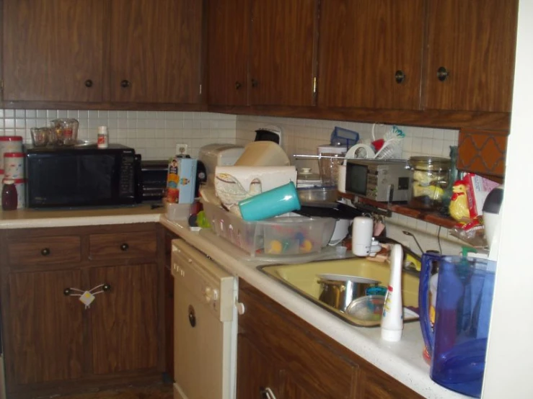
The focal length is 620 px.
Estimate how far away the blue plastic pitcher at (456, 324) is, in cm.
113.4
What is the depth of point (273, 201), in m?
2.08
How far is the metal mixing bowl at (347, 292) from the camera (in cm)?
196.4
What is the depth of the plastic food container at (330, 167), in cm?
243.4
